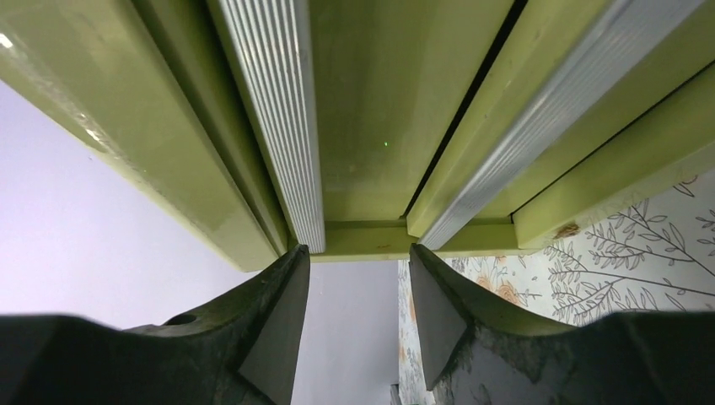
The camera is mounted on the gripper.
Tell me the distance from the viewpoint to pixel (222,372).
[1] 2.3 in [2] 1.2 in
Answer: [1]
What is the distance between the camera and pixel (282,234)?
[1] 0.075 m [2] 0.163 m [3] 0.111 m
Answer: [2]
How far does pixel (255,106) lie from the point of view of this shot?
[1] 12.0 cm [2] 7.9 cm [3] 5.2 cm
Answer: [2]
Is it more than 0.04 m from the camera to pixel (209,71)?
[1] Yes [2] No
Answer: [1]
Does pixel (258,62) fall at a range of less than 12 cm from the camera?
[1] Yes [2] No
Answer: [1]
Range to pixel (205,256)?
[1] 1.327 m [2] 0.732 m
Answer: [2]
